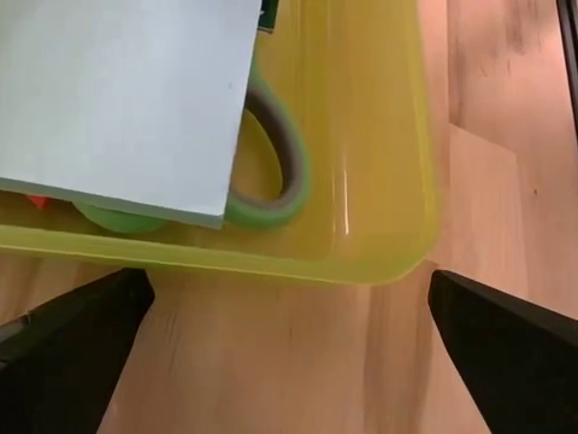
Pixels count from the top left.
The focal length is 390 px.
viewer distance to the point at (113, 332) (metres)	0.09
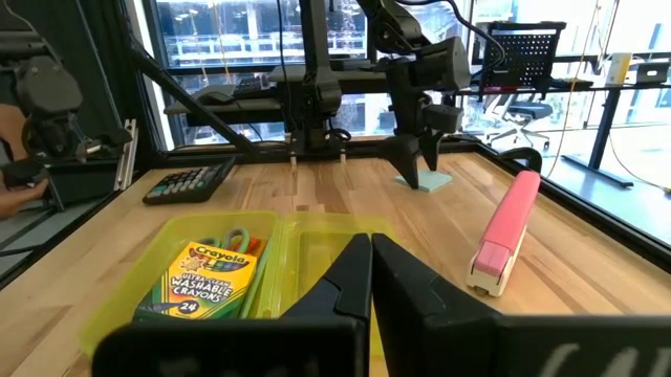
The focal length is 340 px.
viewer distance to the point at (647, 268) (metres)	0.39
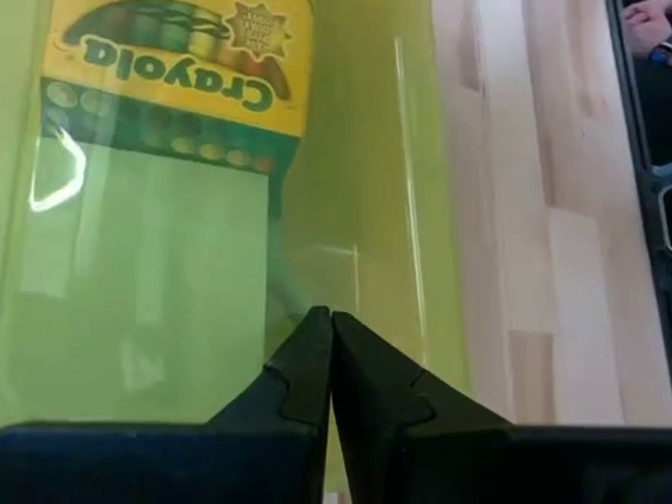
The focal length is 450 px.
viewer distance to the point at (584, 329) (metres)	0.24
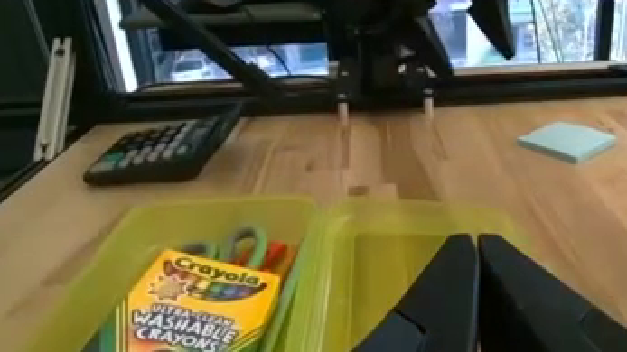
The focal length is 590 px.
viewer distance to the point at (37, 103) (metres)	0.83
